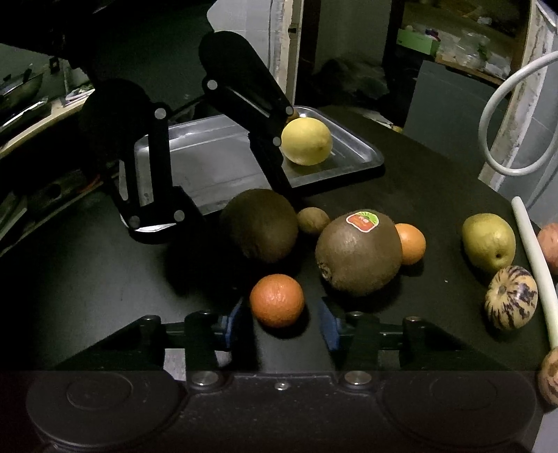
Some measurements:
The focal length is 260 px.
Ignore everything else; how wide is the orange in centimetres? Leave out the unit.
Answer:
3.3
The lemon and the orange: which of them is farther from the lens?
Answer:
lemon
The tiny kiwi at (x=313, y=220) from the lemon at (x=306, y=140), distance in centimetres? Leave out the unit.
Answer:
10.1
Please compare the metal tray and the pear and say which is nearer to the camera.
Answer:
pear
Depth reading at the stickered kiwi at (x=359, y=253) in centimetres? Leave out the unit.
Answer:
15.1
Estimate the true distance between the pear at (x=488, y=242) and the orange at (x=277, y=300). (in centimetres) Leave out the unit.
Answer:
18.2
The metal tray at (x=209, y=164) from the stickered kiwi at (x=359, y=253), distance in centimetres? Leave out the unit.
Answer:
21.3
